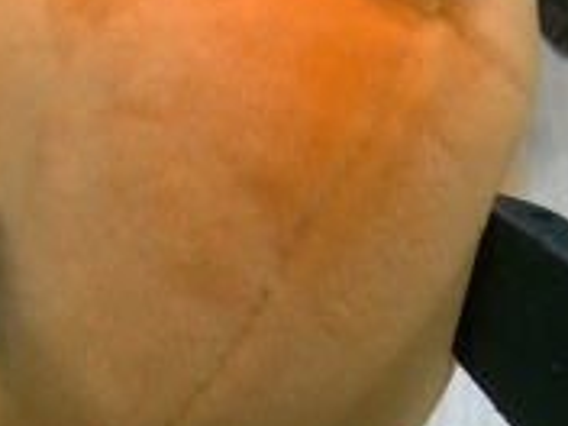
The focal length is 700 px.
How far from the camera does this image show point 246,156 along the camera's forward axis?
75 millimetres

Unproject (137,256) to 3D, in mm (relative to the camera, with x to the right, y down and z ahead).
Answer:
(-16, 5, 76)

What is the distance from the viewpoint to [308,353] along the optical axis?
7.8 cm

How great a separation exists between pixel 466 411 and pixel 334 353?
0.100m

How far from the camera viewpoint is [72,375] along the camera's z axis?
3.04 inches

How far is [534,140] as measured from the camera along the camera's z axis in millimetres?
227

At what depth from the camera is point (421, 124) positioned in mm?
79

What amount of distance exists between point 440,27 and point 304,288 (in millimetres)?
32

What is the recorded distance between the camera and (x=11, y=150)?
0.082 meters

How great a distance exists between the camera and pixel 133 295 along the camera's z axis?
7.7cm

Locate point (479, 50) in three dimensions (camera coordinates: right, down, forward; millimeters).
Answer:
(21, -18, 80)

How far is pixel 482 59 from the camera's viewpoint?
0.264ft

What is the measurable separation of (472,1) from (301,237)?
31 millimetres

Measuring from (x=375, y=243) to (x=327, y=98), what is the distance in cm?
1.7

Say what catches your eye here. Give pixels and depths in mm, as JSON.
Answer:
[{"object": "toy", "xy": [195, 201], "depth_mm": 75}]
